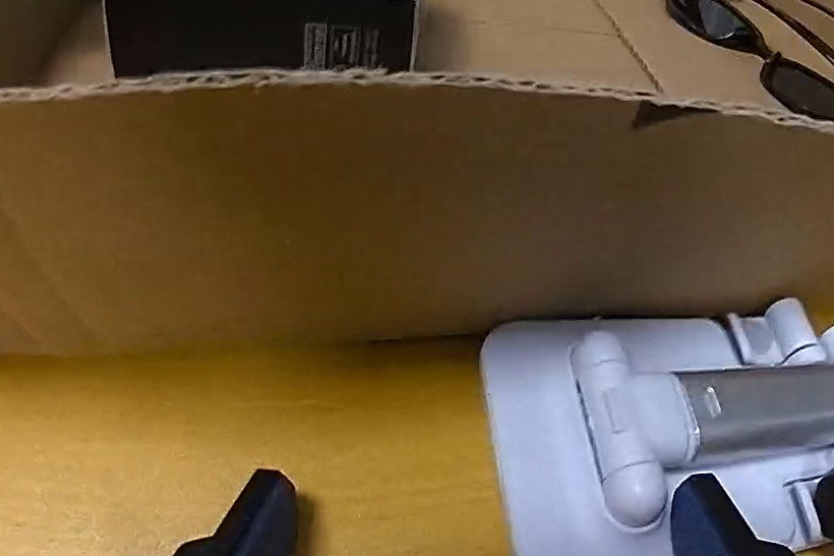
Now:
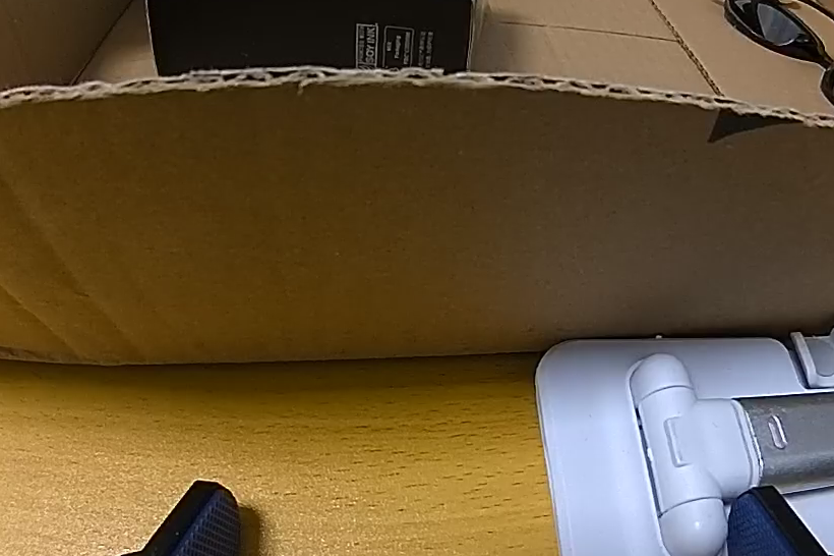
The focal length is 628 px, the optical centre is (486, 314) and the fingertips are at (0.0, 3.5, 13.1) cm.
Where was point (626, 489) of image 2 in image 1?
[569, 458]
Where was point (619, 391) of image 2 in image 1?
[560, 368]
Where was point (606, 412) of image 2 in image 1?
[548, 387]
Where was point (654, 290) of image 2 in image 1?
[592, 273]
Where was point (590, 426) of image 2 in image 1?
[533, 400]
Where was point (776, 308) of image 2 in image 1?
[711, 288]
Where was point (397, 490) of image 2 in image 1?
[349, 465]
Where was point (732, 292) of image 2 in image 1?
[668, 274]
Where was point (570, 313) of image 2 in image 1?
[510, 295]
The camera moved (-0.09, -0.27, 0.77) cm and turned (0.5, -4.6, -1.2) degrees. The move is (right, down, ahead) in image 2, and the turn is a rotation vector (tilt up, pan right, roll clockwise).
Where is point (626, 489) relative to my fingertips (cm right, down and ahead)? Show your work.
Same point in image 1: (569, 458)
Lens distortion: too large to triangulate
Estimated depth ≈ 11.2 cm
Right of the camera ≈ 2.6 cm
Down from the camera ≈ 3.3 cm
Offset = (right, down, depth) - fingertips = (2.6, 3.3, 11.2) - (0.0, 3.5, 13.1) = (2.6, -0.2, -1.9) cm
Between the fingers? maybe
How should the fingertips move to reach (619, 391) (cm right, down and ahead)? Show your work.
Same point in image 1: (560, 368)
Lens distortion: too large to triangulate
Estimated depth ≈ 12.5 cm
Right of the camera = (x - centre x) · depth / focal length = (619 - 486) · 12.5 / 628 = 2.6 cm
Down from the camera = (y - centre y) · depth / focal length = (391 - 314) · 12.5 / 628 = 1.5 cm
Offset = (right, down, depth) - fingertips = (2.6, 1.5, 12.5) - (0.0, 3.5, 13.1) = (2.6, -2.0, -0.6) cm
Between the fingers? no
